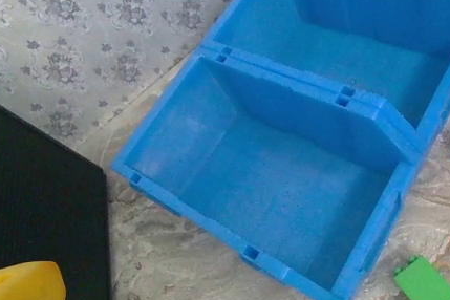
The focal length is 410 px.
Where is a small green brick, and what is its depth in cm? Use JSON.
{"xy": [421, 282], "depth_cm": 33.2}
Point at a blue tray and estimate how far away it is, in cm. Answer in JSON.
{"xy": [288, 138], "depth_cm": 46.9}
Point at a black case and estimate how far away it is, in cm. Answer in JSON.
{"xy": [8, 198], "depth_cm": 35.2}
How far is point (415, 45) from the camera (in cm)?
46.0
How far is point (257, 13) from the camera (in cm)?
47.5
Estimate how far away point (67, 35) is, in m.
0.49
